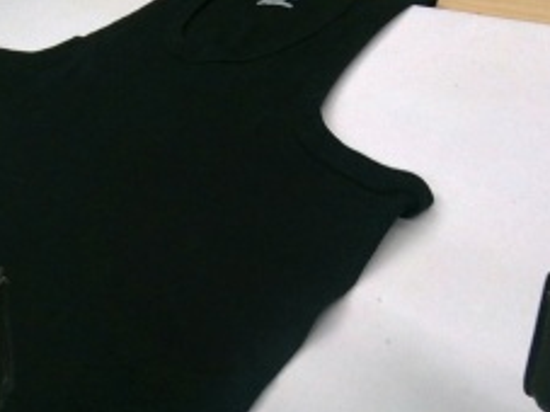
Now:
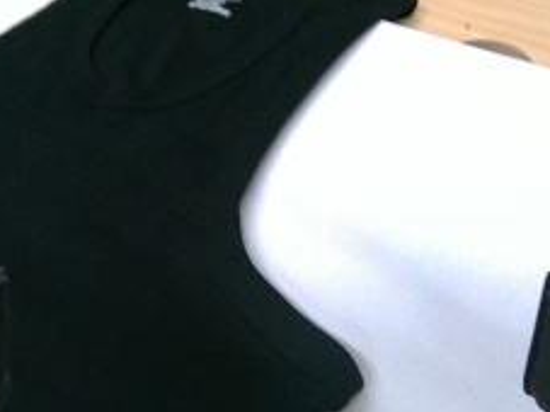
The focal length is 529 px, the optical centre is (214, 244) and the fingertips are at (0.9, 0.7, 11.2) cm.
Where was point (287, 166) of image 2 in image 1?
[353, 88]
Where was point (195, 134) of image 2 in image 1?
[276, 73]
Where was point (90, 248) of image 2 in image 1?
[201, 143]
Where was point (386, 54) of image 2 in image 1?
[420, 23]
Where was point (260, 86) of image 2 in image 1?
[323, 44]
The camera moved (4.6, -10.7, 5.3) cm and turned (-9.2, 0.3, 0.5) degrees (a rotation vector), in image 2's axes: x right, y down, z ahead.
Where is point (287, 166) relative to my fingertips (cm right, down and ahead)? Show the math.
Match in image 1: (353, 88)
Lens distortion: small
Corrected for the turn = (353, 88) rotated by (9.2, -0.3, -0.5) degrees = (357, -11)
Shift in y = -11 − 166 = -177 px
Pixels from centre = -11 − 244 = -255 px
Depth = (focal length × move down − pixels from centre × move ahead) / shift = (529 × (-10.7) − (-255) × 5.3) / (-177) = (-5660.3 − (-1351.5)) / (-177) = -4308.8 / (-177) = 24.3 cm
Right of the camera = (x − centre x) × depth / focal length = (287 − 214) × 24.3 / 529 = 3.4 cm
Down from the camera = (y − centre y) × depth / focal length = (166 − 244) × 24.3 / 529 = -3.6 cm
Offset = (right, down, depth) − fingertips = (3.4, -3.6, 24.3) − (0.9, 0.7, 11.2) = (2.5, -4.3, 13.1) cm
If I closed now, would that point be between the fingertips? no
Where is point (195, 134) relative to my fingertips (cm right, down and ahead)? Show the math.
Match in image 1: (276, 73)
Lens distortion: small
Corrected for the turn = (276, 73) rotated by (9.2, -0.3, -0.5) degrees = (275, -27)
Shift in y = -27 − 134 = -161 px
Pixels from centre = -27 − 244 = -271 px
Depth = (focal length × move down − pixels from centre × move ahead) / shift = (529 × (-10.7) − (-271) × 5.3) / (-161) = (-5660.3 − (-1436.3)) / (-161) = -4224 / (-161) = 26.2 cm
Right of the camera = (x − centre x) × depth / focal length = (195 − 214) × 26.2 / 529 = -0.9 cm
Down from the camera = (y − centre y) × depth / focal length = (134 − 244) × 26.2 / 529 = -5.4 cm
Offset = (right, down, depth) − fingertips = (-0.9, -5.4, 26.2) − (0.9, 0.7, 11.2) = (-1.8, -6.1, 15.0) cm
If I closed now, would that point be between the fingertips? no
